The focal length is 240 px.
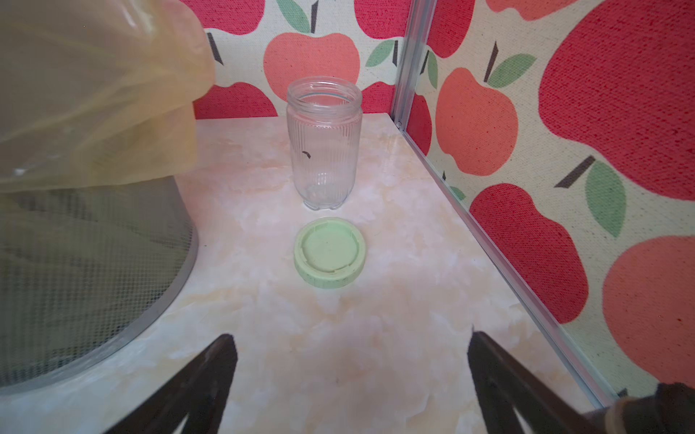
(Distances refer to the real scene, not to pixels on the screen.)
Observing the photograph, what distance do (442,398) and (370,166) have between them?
0.30 meters

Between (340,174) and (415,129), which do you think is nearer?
(340,174)

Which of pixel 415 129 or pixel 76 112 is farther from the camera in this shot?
pixel 415 129

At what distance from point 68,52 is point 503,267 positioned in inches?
14.35

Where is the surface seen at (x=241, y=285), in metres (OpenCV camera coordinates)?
(-0.108, 0.072, 0.245)

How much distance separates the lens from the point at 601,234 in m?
0.26

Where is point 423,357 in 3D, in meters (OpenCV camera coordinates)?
(0.066, 0.122, 0.215)

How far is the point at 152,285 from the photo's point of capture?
0.20 meters

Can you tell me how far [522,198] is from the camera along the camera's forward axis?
340mm

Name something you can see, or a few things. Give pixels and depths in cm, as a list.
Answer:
- round-shouldered jar (323, 142): 24.4 cm

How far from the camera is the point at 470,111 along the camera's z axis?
41.2 centimetres

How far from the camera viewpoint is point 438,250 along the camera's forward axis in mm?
297

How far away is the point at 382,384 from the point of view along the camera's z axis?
19.8 cm

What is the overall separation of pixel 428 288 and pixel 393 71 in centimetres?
46.0

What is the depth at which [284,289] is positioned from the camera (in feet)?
0.81

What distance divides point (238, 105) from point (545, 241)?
0.56 m

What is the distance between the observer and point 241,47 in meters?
0.43

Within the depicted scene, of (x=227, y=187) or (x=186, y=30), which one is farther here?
(x=227, y=187)
